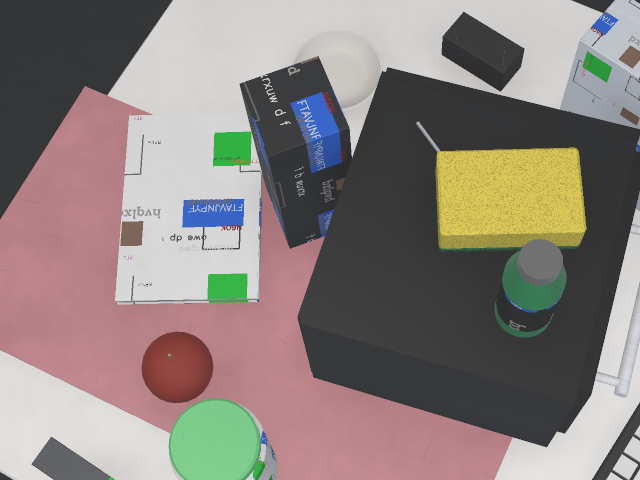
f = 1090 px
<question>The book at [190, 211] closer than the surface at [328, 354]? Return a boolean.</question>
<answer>false</answer>
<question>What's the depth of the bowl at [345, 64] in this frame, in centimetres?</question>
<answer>113.9</answer>
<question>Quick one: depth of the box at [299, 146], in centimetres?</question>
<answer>88.3</answer>
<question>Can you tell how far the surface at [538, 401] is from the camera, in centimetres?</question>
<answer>85.2</answer>
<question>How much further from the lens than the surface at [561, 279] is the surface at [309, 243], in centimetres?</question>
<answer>29.3</answer>
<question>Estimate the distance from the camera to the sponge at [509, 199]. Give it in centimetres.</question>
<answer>85.2</answer>
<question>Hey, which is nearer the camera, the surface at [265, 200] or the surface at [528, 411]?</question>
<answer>surface at [528, 411]</answer>
